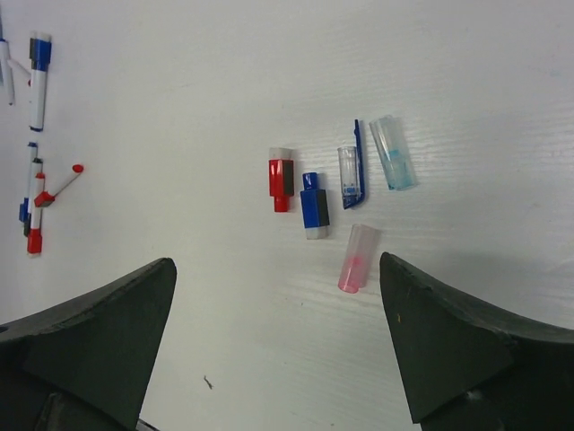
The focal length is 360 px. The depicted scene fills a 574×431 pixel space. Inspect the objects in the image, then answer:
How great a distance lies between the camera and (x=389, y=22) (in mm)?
187

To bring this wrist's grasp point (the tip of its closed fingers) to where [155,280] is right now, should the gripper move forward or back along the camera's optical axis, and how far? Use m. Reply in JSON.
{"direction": "back", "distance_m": 0.023}

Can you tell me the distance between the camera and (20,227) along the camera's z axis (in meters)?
0.478

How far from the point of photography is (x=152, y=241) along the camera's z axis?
1.033ft

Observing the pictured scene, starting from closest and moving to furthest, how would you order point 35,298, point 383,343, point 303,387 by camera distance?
point 383,343 < point 303,387 < point 35,298

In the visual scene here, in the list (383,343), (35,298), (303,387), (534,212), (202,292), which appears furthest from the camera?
(35,298)

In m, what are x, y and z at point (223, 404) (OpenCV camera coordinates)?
(-0.051, 0.148, 0.279)

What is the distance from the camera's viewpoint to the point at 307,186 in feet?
0.695

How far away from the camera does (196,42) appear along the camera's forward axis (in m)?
0.268

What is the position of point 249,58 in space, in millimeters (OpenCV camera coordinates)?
(-27, -108, 240)

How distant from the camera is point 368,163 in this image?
0.650 feet

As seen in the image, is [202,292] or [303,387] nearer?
[303,387]

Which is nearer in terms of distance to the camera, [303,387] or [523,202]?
[523,202]

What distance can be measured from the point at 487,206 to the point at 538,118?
43 millimetres

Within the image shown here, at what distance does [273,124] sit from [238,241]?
8.6cm

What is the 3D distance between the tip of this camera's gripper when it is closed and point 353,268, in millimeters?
68

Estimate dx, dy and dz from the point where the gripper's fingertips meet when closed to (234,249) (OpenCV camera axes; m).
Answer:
(-0.034, 0.004, 0.111)

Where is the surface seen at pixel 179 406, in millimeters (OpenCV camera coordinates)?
(-96, 166, 311)

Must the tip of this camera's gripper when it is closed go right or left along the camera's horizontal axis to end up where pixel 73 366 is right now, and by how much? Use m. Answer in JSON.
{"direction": "left", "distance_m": 0.043}

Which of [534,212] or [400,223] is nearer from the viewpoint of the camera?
[534,212]

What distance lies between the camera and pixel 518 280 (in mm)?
162

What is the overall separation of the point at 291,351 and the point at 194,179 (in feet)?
0.486

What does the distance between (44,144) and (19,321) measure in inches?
16.79

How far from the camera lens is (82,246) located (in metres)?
0.389

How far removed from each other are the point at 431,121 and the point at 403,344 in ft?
0.374

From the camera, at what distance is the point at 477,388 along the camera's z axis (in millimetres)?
71

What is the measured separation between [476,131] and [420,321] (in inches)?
4.30
